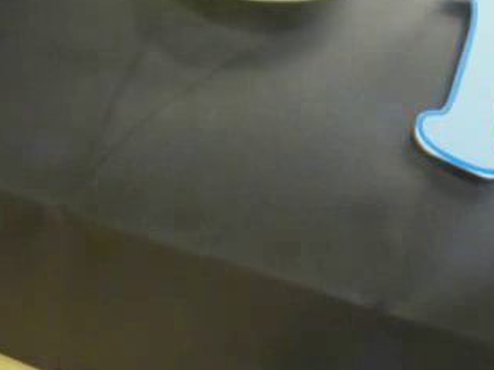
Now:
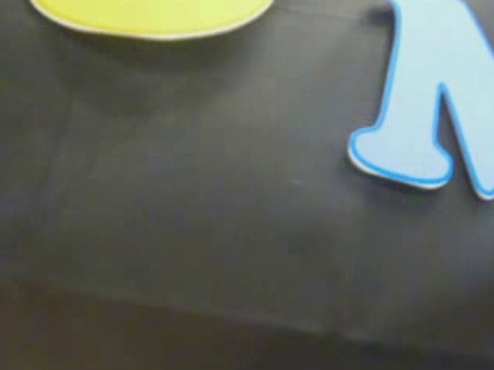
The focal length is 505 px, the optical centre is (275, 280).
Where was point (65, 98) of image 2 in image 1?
[140, 44]
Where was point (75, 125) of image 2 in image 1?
[146, 71]
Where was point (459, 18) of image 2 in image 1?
out of view
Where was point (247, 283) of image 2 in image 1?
[299, 248]
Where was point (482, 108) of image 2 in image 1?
out of view
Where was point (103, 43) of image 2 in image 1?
out of view
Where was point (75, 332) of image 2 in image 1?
[115, 278]
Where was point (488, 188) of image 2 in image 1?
out of view
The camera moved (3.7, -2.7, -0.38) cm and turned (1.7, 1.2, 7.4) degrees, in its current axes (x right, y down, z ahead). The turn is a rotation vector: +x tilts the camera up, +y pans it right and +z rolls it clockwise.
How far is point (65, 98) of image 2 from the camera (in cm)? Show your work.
Same point in image 1: (140, 44)
Lens distortion: too large to triangulate
Estimated depth ~ 47.4 cm
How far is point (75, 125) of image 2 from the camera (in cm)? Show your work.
Same point in image 1: (146, 71)
Lens distortion: too large to triangulate
Estimated depth ~ 47.8 cm
